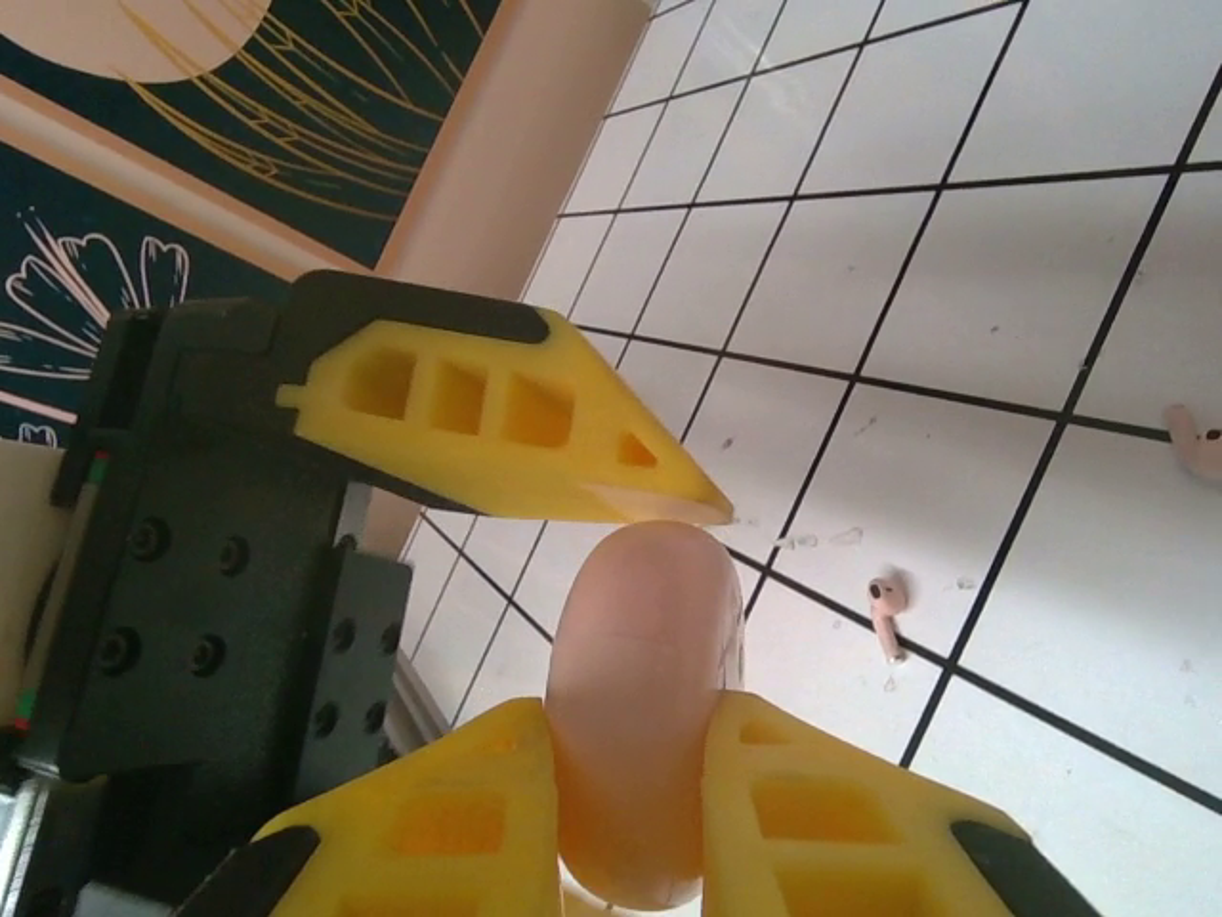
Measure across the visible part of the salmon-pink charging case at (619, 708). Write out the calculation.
Actual span: about 1.9 cm
Opposite edges: (546, 692), (706, 727)
Span in the image = sqrt((706 - 546)^2 + (727 - 692)^2) = 164 px
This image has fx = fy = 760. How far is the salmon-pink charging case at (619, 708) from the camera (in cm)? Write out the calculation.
Depth = focal length * actual span / span in the image = 760 * 1.9 / 164 = 8.8 cm
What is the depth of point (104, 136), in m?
0.576
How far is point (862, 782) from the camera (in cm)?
6.8
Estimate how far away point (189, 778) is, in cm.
11.8
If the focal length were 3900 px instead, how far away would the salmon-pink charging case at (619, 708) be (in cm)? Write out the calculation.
Depth = focal length * actual span / span in the image = 3900 * 1.9 / 164 = 45.2 cm
